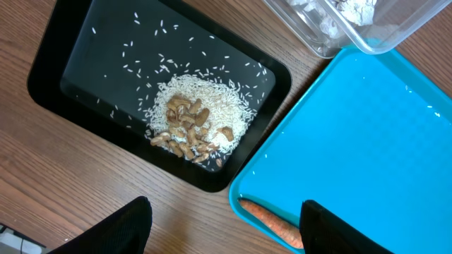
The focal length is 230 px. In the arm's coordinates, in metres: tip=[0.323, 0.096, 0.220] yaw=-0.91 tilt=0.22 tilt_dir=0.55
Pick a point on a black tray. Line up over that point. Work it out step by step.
Black tray: at (82, 84)
Spot straight below the gripper: (222, 114)
Gap right in the picture ≈ -0.186 m
Gap up in the picture ≈ 0.037 m
Picture right, in the arm's axes = (cos(yaw), sin(yaw)) = (cos(-0.91), sin(-0.91)) = (0.614, -0.790)
Picture up, in the arm's axes = (-sin(yaw), cos(yaw)) = (0.790, 0.614)
Move = gap right * picture right + gap up * picture up = -0.186 * (0.614, -0.790) + 0.037 * (0.790, 0.614) = (-0.085, 0.170) m
Goal = tip + move = (0.323, 0.096) + (-0.085, 0.170) = (0.238, 0.266) m
Length of the move = sqrt((-0.085)^2 + 0.170^2) = 0.190 m
Lined up before the move (within 0.02 m)? 0.190 >= 0.02, so no
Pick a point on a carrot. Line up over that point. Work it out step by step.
Carrot: at (286, 231)
Spot straight below the gripper: (222, 114)
Gap right in the picture ≈ 0.095 m
Gap up in the picture ≈ -0.173 m
Picture right, in the arm's axes = (cos(yaw), sin(yaw)) = (cos(-0.91), sin(-0.91)) = (0.614, -0.790)
Picture up, in the arm's axes = (-sin(yaw), cos(yaw)) = (0.790, 0.614)
Move = gap right * picture right + gap up * picture up = 0.095 * (0.614, -0.790) + (-0.173) * (0.790, 0.614) = (-0.078, -0.181) m
Goal = tip + move = (0.323, 0.096) + (-0.078, -0.181) = (0.245, -0.085) m
Length of the move = sqrt((-0.078)^2 + (-0.181)^2) = 0.197 m
Lined up before the move (within 0.02 m)? 0.197 >= 0.02, so no
